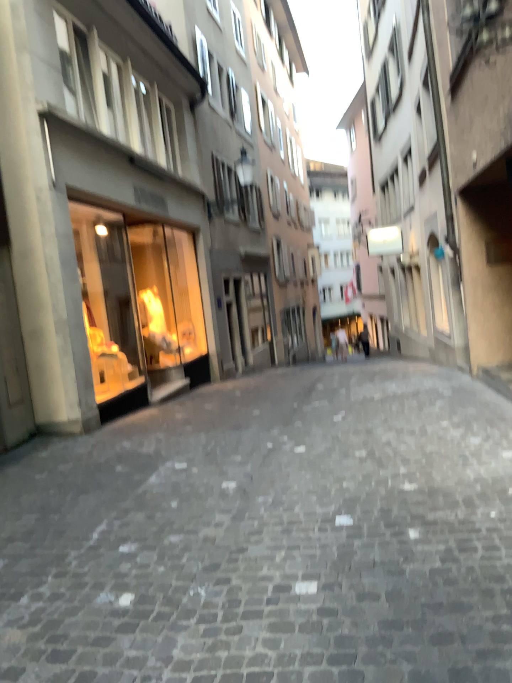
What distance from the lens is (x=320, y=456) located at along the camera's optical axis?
4.57m

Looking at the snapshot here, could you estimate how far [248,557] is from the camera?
2.91 m

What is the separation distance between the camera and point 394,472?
12.9ft

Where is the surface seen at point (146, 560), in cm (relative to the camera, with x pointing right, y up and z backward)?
(-57, -119, -300)

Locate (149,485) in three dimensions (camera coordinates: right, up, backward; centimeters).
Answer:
(-78, -111, -420)

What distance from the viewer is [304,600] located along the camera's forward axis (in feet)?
8.02

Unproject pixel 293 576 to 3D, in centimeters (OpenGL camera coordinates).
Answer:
(18, -113, -266)

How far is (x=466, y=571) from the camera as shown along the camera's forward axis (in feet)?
8.18

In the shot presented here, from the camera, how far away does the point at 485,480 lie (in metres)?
3.55

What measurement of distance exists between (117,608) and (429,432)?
3074 millimetres

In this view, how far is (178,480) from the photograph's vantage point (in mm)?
4293

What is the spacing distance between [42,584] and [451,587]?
6.32 feet

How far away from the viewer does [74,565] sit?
9.84 ft

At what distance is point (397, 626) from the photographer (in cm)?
217

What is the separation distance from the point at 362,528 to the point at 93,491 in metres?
2.07
